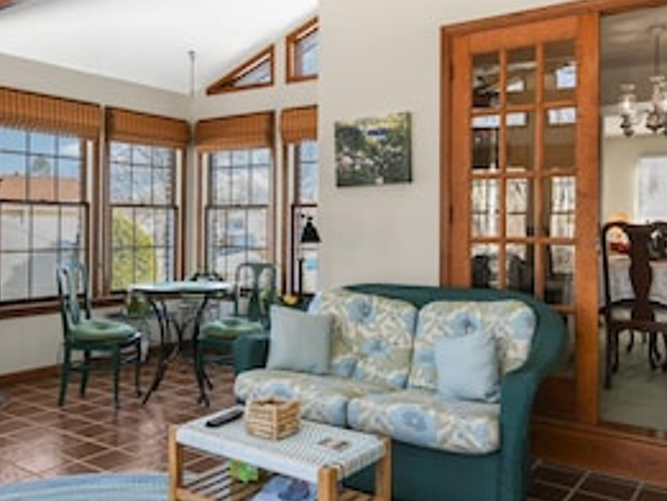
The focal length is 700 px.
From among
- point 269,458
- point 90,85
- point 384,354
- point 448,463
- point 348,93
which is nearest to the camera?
point 269,458

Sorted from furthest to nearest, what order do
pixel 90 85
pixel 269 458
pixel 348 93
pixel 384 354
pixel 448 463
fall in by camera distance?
1. pixel 90 85
2. pixel 348 93
3. pixel 384 354
4. pixel 448 463
5. pixel 269 458

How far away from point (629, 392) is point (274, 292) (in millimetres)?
2743

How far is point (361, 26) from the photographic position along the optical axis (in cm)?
412

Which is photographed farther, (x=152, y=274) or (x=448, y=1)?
(x=152, y=274)

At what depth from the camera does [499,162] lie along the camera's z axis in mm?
3727

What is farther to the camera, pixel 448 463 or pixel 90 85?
pixel 90 85

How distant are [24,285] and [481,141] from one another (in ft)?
12.0

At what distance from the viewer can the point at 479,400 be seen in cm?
294

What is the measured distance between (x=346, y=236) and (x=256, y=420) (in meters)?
1.93

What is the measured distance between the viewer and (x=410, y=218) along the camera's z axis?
397cm

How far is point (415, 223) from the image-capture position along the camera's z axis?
3955 millimetres

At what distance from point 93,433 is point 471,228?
2383 millimetres

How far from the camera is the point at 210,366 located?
5.81m

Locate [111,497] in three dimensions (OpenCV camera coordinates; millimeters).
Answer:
(-955, 1047, 2961)

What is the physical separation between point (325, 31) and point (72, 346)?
2570mm

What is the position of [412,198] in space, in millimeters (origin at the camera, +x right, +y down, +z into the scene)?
(435, -301, 3957)

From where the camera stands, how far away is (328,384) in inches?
126

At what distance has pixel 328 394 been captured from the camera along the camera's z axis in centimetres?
305

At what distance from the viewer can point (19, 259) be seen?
5324 mm

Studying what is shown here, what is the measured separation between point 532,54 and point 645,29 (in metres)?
2.00

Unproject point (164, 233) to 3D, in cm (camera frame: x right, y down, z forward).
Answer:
(-160, -16, 650)

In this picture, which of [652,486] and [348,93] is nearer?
[652,486]
